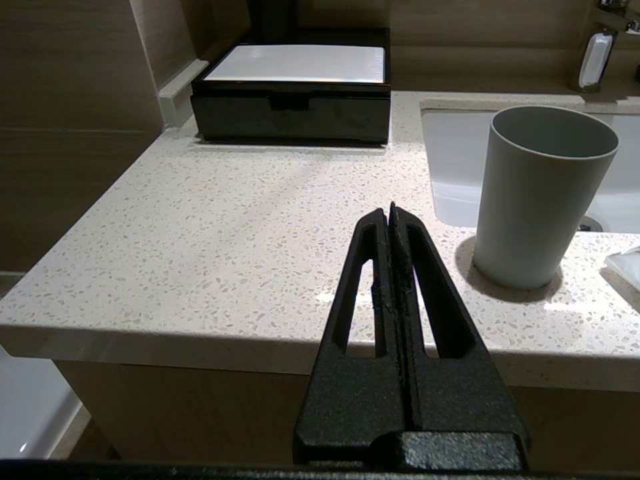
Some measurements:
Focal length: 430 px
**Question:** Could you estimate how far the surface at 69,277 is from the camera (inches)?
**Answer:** Close to 13.4 in.

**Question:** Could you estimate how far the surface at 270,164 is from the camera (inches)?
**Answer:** Close to 18.3 in.

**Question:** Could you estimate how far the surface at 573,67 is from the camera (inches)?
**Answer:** Close to 24.1 in.

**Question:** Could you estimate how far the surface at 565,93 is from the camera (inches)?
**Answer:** Close to 23.6 in.

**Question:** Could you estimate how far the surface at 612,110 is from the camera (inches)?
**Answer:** Close to 22.5 in.

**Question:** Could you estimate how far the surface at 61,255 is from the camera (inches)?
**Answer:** Close to 14.3 in.

